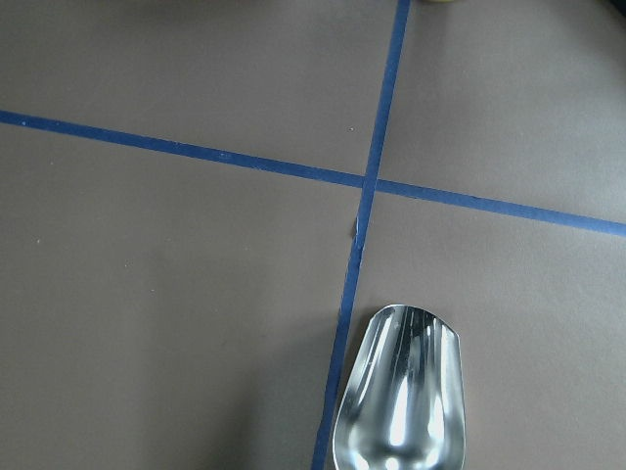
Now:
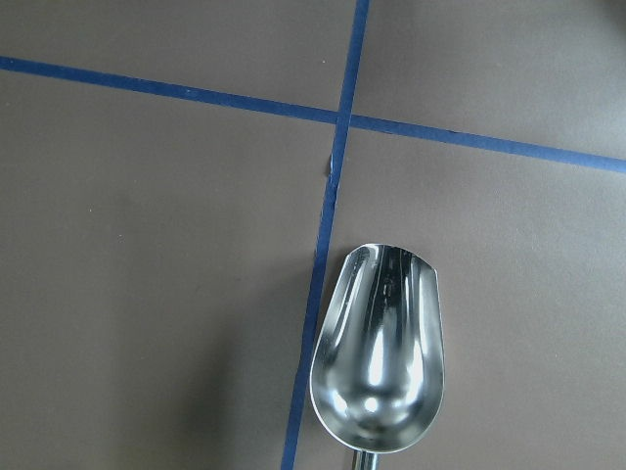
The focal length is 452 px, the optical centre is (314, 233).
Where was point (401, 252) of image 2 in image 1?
[424, 313]
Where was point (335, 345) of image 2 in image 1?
[357, 404]
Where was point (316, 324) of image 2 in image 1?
[339, 381]
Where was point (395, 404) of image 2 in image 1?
[416, 466]
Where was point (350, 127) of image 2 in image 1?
[376, 191]
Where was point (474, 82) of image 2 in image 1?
[498, 150]
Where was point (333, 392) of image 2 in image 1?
[354, 451]
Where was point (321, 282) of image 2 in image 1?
[344, 341]
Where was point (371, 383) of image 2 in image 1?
[392, 443]
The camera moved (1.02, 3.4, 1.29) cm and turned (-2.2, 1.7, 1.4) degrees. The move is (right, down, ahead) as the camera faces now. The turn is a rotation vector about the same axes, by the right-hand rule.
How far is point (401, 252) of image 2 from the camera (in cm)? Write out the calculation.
Same point in image 1: (424, 313)
Lens distortion: small
With the camera's turn undone = (424, 313) rotated by (2.2, -1.7, -1.4) degrees = (411, 292)
Shift in y = 292 − 252 = 40 px
Pixels from centre = 292 − 233 = 59 px
Depth = (focal length × move down − pixels from centre × move ahead) / shift = (452 × 3.4 − 59 × 1.29) / 40 = (1536.8 − 76.11) / 40 = 1460.69 / 40 = 36.5 cm
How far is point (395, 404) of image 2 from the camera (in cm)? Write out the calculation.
Same point in image 1: (416, 466)
Lens distortion: small
With the camera's turn undone = (416, 466) rotated by (2.2, -1.7, -1.4) degrees = (406, 441)
Shift in y = 441 − 404 = 37 px
Pixels from centre = 441 − 233 = 208 px
Depth = (focal length × move down − pixels from centre × move ahead) / shift = (452 × 3.4 − 208 × 1.29) / 37 = (1536.8 − 268.32) / 37 = 1268.48 / 37 = 34.3 cm
